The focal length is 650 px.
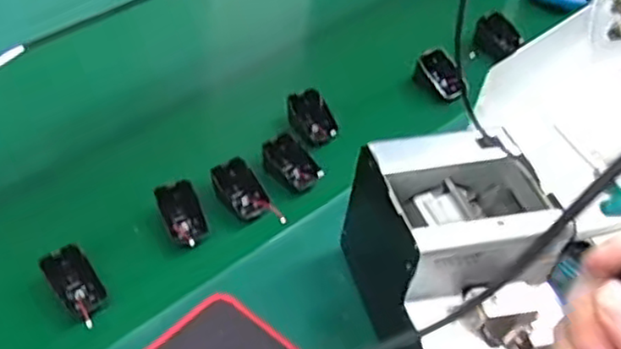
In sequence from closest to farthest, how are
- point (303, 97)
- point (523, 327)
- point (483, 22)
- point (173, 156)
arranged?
point (523, 327), point (303, 97), point (483, 22), point (173, 156)

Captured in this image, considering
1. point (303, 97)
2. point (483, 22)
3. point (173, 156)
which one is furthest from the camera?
point (173, 156)

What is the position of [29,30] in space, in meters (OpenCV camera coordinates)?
(-0.501, -0.259, 1.111)

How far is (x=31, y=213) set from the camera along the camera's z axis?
3.566ft

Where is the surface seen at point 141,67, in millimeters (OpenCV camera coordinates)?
(-305, -193, 1153)

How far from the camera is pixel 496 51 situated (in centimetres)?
96.5

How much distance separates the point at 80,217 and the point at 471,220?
2.623 feet

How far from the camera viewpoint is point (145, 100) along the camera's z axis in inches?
46.07

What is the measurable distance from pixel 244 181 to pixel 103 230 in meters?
0.54

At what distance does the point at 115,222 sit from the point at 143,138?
165mm

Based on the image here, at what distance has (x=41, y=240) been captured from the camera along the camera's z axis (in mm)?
1100

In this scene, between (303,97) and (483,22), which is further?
(483,22)

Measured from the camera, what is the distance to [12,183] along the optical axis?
1070mm

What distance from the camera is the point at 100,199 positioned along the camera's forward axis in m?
1.15

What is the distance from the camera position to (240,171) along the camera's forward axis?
2.332 feet

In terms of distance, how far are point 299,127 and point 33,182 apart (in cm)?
56.7

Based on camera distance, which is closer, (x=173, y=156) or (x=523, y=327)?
(x=523, y=327)

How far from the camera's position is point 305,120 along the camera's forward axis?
0.81 meters

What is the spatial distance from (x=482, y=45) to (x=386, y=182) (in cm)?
47.9

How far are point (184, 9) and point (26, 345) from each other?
647 mm

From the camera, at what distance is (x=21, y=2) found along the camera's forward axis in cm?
110.0

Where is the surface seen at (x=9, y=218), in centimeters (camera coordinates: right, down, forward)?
(-52.4, 7.5, 106.5)

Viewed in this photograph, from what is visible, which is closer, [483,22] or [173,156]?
[483,22]
